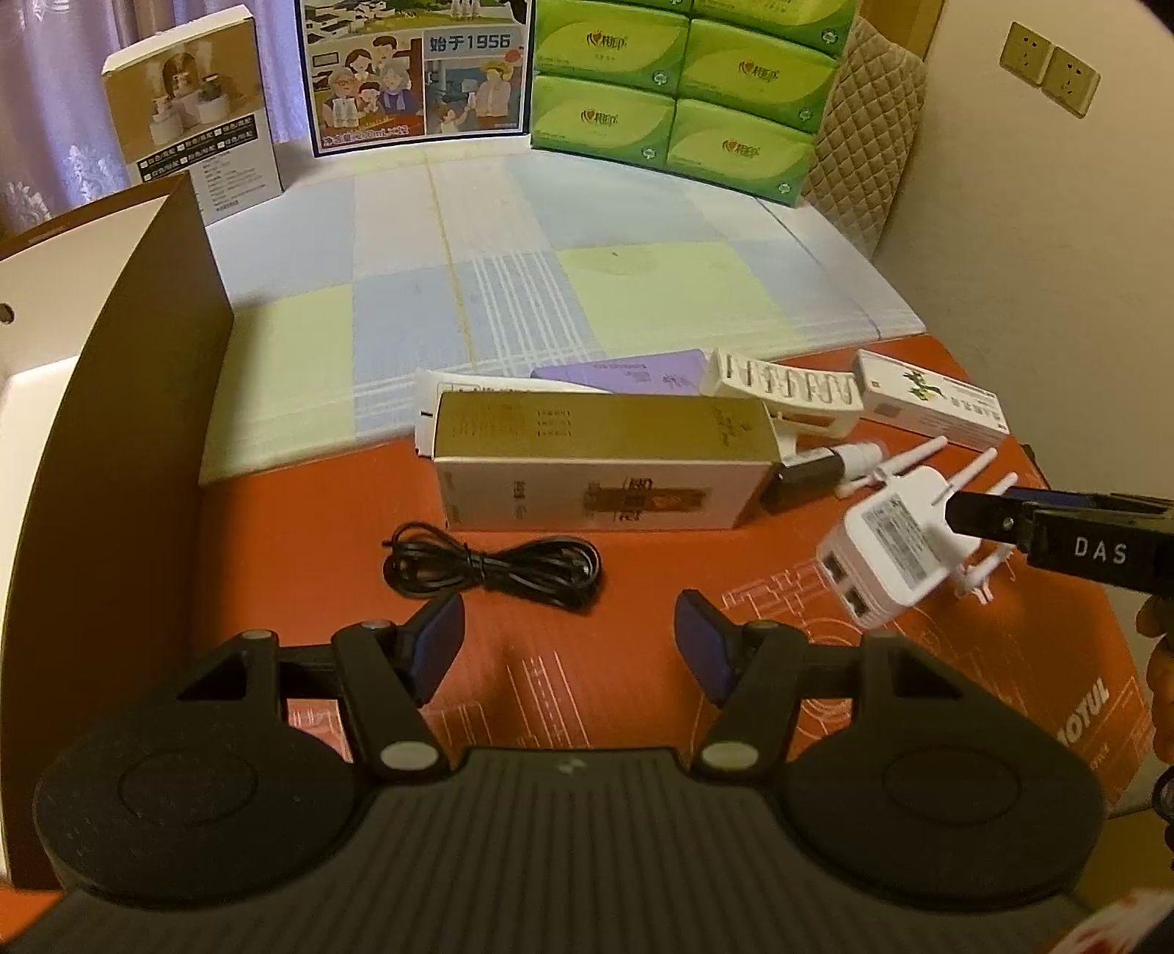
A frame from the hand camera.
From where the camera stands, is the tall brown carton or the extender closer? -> tall brown carton
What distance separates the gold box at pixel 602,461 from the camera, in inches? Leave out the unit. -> 8.4
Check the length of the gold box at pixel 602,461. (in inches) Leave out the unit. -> 5.6
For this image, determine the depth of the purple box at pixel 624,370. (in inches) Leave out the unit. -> 11.3
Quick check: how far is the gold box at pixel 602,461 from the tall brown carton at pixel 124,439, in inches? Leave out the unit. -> 7.9
